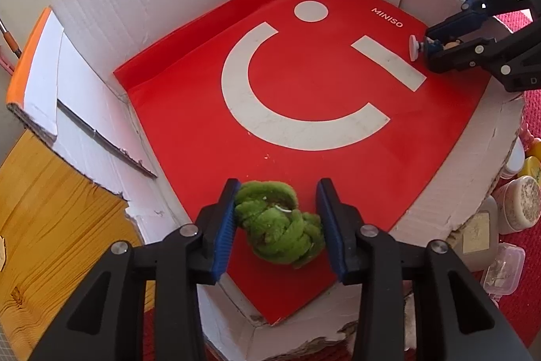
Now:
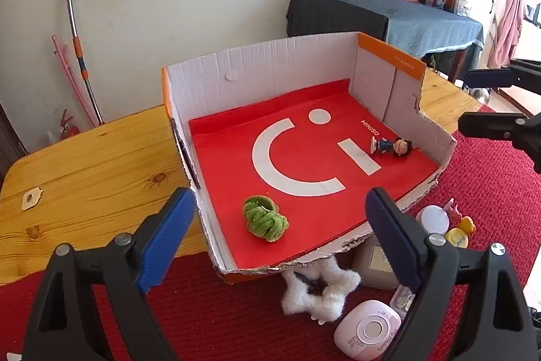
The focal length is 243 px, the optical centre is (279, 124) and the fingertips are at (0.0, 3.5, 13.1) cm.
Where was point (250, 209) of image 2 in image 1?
[254, 215]
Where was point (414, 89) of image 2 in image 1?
out of view
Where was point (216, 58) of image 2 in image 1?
out of view
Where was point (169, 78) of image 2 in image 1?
[58, 20]
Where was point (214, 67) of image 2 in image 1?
out of view
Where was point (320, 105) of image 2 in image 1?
out of view
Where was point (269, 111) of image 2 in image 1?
[233, 19]
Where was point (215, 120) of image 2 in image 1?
[154, 55]
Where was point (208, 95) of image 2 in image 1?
[130, 21]
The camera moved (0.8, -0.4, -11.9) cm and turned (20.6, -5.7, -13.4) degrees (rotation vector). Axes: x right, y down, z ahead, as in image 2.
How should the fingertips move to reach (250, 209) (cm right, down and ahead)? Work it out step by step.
Same point in image 1: (254, 215)
Lens distortion: small
Corrected for the turn = (254, 215) rotated by (-20.6, 5.7, 13.4) degrees = (239, 325)
Disparity in y = 325 - 209 = 116 px
Pixels from centre = 325 - 124 = 201 px
Depth = (focal length · move down - pixels from centre · move ahead) / disparity = (243 · (-0.4) - 201 · (-11.9)) / 116 = (-97.2 - (-2391.9)) / 116 = 2294.7 / 116 = 19.8 cm
Right of the camera ≈ -2.5 cm
Down from the camera ≈ 7.2 cm
Offset = (right, down, depth) - fingertips = (-2.5, 7.2, 19.8) - (0.0, 3.5, 13.1) = (-2.5, 3.7, 6.7) cm
Would closing now pinch that exact spot? no
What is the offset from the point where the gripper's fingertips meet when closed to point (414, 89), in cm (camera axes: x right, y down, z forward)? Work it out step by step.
Same point in image 1: out of view, so can't triangulate
Estimated depth ≈ 26.9 cm
Right of the camera ≈ 17.0 cm
Down from the camera ≈ -4.4 cm
Offset = (right, down, depth) - fingertips = (17.0, -4.4, 26.9) - (0.0, 3.5, 13.1) = (17.0, -7.9, 13.8) cm
Would closing now pinch that exact spot? no
